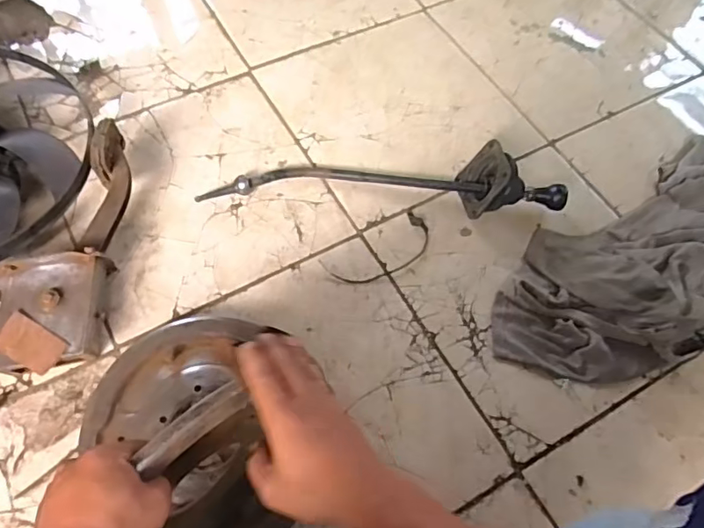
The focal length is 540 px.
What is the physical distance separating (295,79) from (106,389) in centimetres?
62.1

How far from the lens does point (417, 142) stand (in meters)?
0.944

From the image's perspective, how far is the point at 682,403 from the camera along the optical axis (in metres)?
0.785

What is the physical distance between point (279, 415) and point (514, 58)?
889 mm

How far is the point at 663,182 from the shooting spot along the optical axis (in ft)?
3.060

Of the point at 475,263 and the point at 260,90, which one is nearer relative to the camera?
the point at 475,263

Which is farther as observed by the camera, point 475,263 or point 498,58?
point 498,58

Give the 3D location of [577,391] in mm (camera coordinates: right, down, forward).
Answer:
(310, 176, 777)

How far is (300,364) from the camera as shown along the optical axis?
0.458 metres

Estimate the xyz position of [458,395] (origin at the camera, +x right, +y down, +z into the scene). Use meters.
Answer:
(0.145, 0.183, 0.766)

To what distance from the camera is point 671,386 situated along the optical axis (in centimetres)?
79.7

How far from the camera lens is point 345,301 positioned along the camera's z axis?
0.813 meters

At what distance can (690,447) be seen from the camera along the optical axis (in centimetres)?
76.0

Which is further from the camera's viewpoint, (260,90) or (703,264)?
(260,90)

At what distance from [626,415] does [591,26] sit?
2.460 ft

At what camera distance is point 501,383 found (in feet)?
2.560

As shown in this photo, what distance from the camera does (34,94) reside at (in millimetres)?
913

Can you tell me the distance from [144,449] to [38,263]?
437mm

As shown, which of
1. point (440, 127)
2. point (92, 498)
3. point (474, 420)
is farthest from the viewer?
point (440, 127)

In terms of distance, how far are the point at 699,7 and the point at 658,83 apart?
0.788 ft

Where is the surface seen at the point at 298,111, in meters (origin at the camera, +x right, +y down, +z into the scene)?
(-0.097, -0.273, 0.954)

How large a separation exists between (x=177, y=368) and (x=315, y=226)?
30.4 centimetres

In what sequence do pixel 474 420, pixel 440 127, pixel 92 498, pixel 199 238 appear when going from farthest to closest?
1. pixel 440 127
2. pixel 199 238
3. pixel 474 420
4. pixel 92 498
